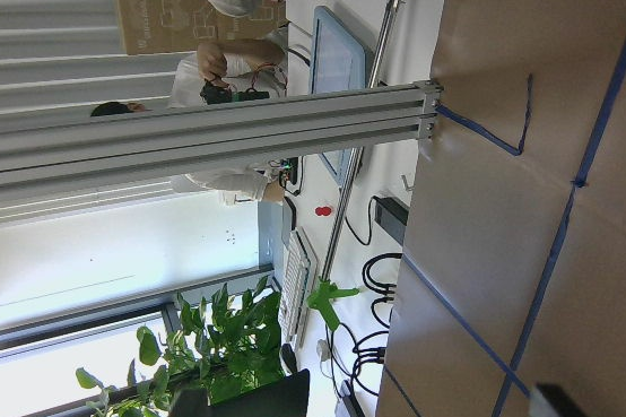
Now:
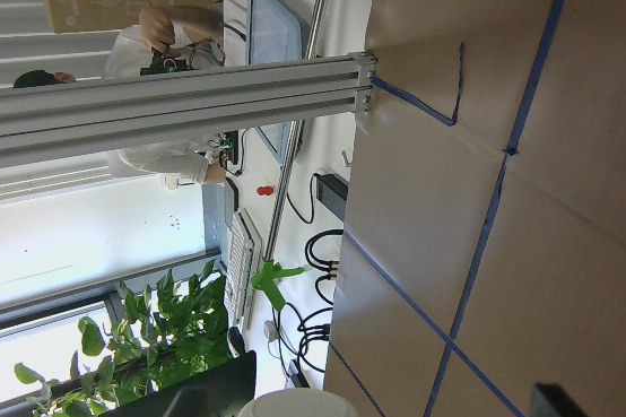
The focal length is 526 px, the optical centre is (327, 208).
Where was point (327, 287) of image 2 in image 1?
[382, 310]
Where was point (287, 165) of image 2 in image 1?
[346, 187]
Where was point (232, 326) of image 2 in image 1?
[284, 342]
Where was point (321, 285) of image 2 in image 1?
[377, 307]
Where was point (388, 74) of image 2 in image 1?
[453, 102]
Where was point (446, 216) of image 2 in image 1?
[510, 245]
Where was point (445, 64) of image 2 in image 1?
[512, 95]
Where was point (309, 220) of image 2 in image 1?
[366, 242]
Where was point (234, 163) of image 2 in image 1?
[293, 183]
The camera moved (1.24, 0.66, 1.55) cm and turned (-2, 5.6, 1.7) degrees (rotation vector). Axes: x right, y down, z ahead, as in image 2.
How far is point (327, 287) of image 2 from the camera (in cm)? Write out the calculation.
Match in image 1: (382, 310)
Lens distortion: small
Without the rotation = (382, 310) rotated by (2, -5.6, -1.7) degrees = (333, 290)
Shift in x = 333 − 327 = 6 px, too small to triangulate
Depth by eye ≈ 97.0 cm
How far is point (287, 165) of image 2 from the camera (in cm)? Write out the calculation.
Match in image 1: (346, 187)
Lens distortion: small
Without the rotation = (346, 187) rotated by (2, -5.6, -1.7) degrees = (294, 169)
Shift in x = 294 − 287 = 7 px, too small to triangulate
Depth by eye ≈ 92.0 cm
